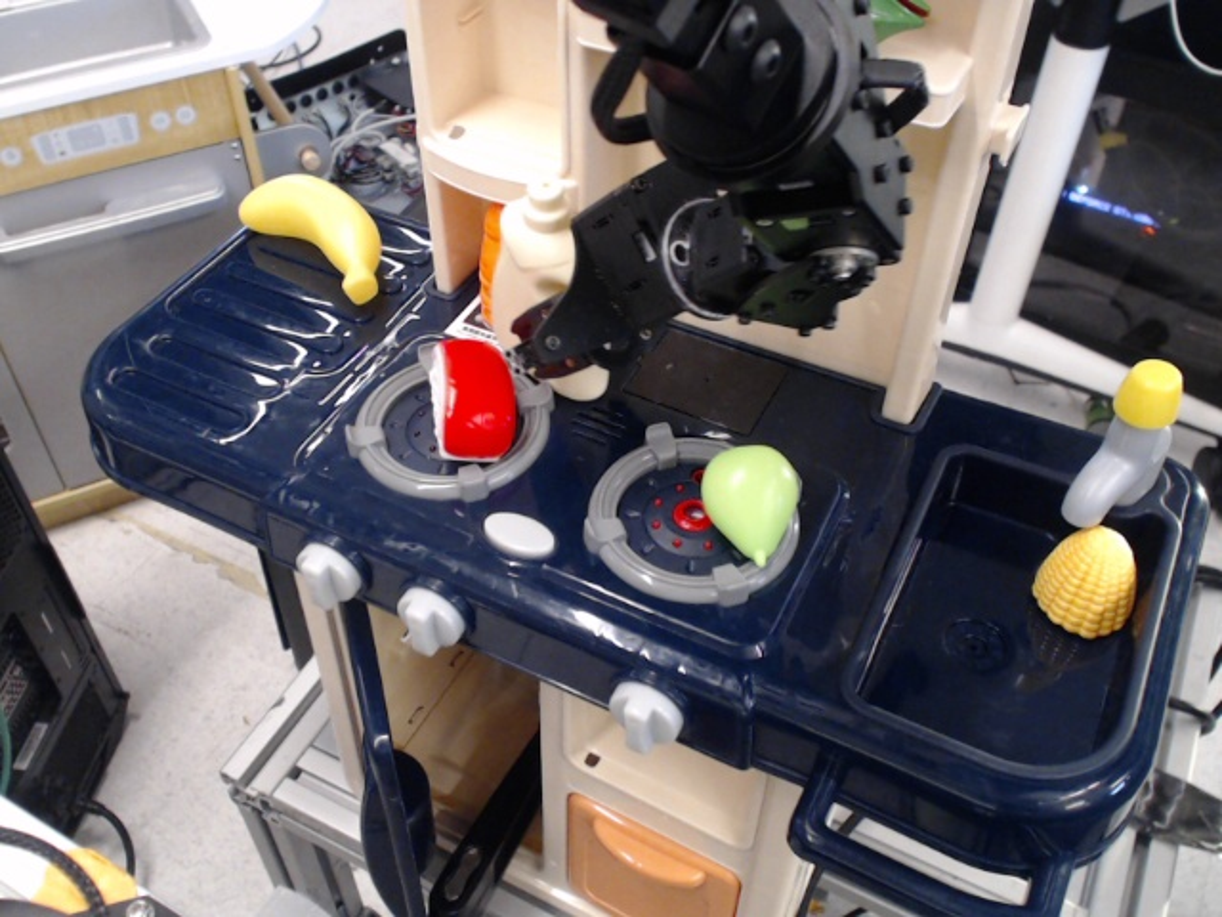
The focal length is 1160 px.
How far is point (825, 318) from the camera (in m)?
0.368
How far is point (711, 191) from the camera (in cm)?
38.7
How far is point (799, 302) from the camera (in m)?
0.354
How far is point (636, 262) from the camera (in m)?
0.393
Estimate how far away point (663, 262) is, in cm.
37.4
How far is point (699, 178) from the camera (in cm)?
38.5
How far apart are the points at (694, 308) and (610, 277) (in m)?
0.045
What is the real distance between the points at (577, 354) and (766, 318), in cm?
7.0
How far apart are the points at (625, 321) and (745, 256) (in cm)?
7.7
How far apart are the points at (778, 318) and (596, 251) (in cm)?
7.5
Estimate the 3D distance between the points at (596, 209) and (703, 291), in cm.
5.2
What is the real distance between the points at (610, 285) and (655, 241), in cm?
3.7
